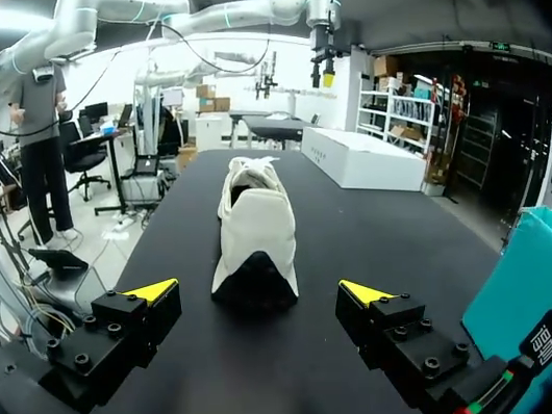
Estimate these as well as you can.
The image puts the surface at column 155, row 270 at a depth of 0.8 feet.
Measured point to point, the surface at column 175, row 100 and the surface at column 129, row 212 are 10.5 feet apart.
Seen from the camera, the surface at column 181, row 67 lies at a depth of 4.9 feet.
